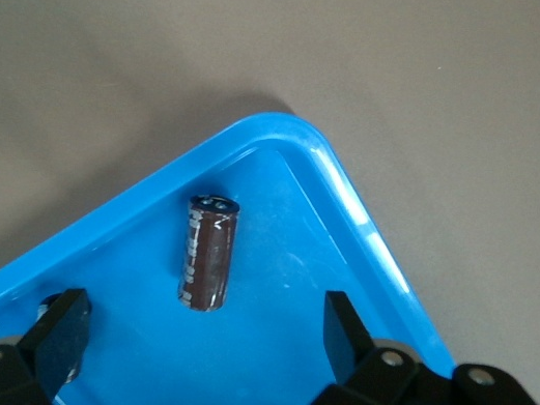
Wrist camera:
> How far should I advance the hand so its fingertips are level with the dark cylindrical capacitor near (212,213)?
1) 1.2 inches
2) 0.4 inches
3) 0.7 inches
4) 2.1 inches
4)
> In the wrist view, how should the gripper be shifted to sit in line with the dark cylindrical capacitor?
1) right 0.0 inches, then down 1.2 inches
2) right 0.0 inches, then up 1.2 inches
2)
